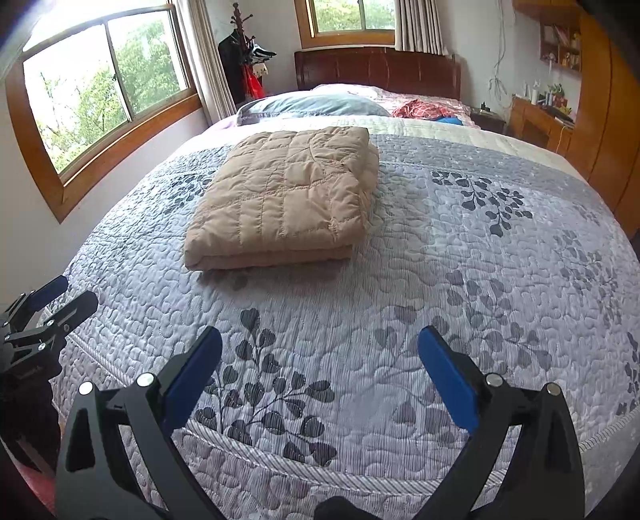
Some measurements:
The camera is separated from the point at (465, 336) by 20.6 centimetres.
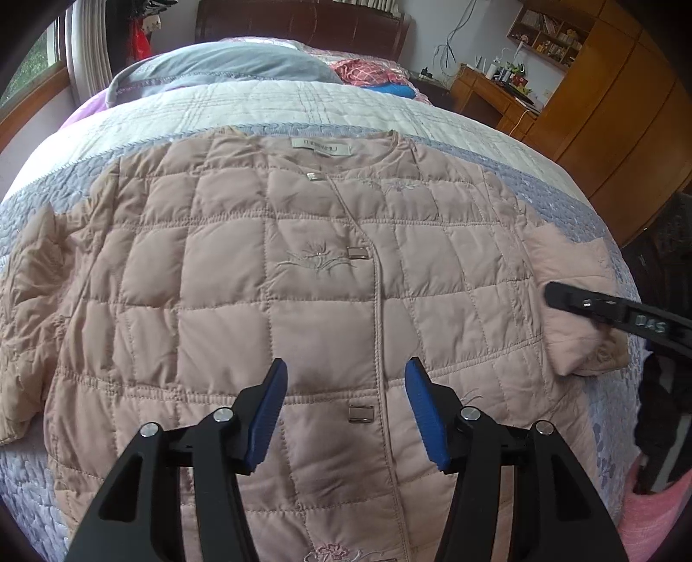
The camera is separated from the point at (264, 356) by 13.6 centimetres.
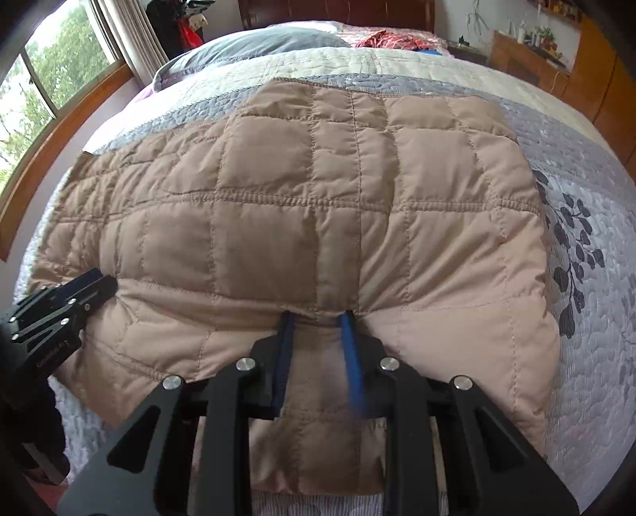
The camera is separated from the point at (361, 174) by 13.2 centimetres.
